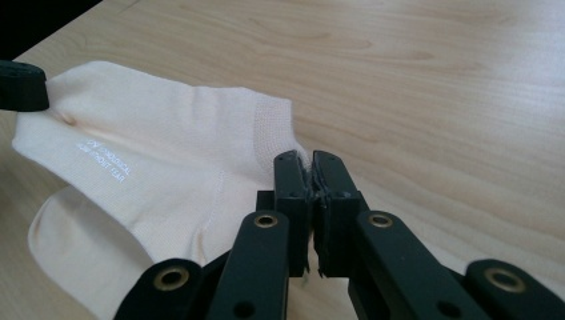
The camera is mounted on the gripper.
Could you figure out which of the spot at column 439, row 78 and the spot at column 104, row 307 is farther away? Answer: spot at column 439, row 78
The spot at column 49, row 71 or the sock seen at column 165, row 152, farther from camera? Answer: spot at column 49, row 71
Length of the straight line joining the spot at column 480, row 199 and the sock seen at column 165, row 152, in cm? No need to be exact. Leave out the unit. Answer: 16
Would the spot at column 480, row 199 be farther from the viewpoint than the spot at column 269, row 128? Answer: yep
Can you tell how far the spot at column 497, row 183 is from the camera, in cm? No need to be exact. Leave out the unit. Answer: 16
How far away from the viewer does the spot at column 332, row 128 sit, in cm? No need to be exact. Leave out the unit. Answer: 20
